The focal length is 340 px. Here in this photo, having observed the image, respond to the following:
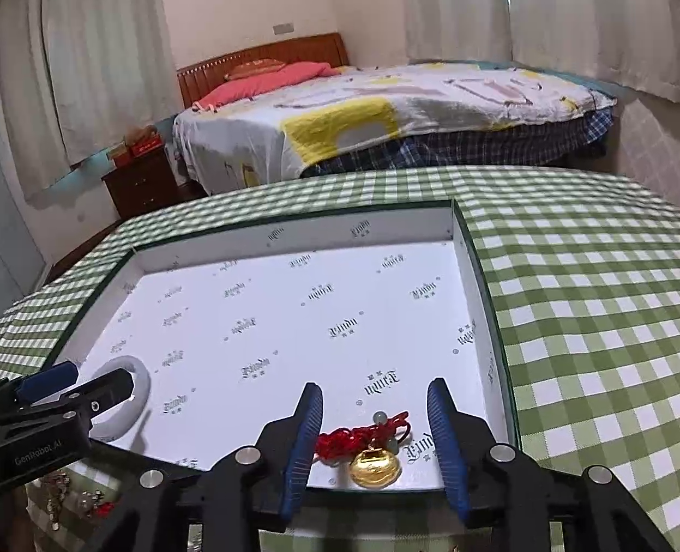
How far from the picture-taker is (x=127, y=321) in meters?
0.267

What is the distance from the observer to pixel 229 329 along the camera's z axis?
226 millimetres

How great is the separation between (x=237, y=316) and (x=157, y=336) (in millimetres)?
75

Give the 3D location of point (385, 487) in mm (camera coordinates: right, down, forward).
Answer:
(17, 89, 120)

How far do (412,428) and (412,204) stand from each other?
169 millimetres

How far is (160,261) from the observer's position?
1.056 ft

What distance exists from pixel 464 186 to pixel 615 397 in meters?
0.314

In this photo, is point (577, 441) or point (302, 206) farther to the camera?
point (302, 206)

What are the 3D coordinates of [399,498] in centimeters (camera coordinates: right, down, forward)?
(2.0, 8.0, 10.0)

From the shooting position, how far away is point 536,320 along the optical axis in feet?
0.583

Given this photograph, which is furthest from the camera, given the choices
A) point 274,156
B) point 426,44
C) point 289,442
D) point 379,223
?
point 426,44

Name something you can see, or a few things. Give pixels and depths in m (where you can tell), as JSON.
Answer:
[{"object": "red cord", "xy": [347, 443]}, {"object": "green checked cloth", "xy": [617, 325], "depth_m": 0.157}, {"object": "bangle", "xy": [142, 387]}]

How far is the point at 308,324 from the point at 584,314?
18.1 cm

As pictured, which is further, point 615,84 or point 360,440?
point 615,84

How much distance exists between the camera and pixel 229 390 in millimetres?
183

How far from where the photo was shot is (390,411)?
15.3cm

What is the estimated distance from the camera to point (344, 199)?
403 millimetres

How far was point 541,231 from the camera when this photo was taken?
0.255 m
